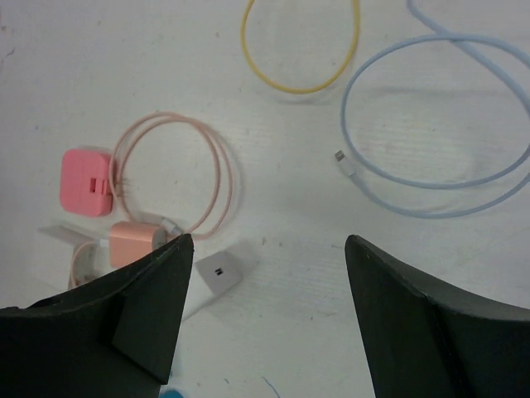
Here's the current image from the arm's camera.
For someone standing in front of the camera and facing it, is the pink charger to their left or right?
[A] right [B] left
[A]
Rotate the picture so its right edge becomes the top. Is the white adapter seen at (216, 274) now above or below the pink charger?
[A] above [B] below
[A]
If you index the photo as a matrix with rows counted from the top, does the pink charger sit in an earlier row than the white adapter?
[A] yes [B] no
[A]
